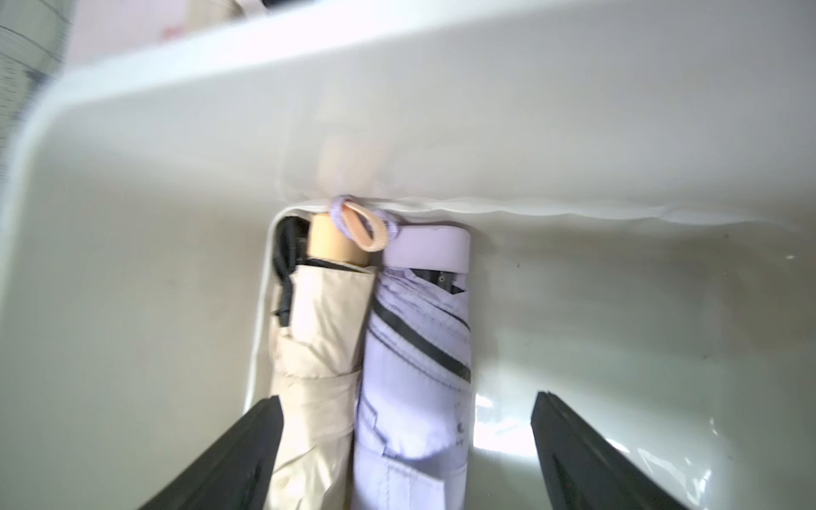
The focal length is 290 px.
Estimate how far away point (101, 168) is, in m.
0.11
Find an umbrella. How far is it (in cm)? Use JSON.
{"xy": [412, 443], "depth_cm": 14.3}
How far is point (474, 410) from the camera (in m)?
0.17
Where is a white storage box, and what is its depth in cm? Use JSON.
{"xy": [602, 243], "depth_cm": 16.3}
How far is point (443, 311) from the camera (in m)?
0.15
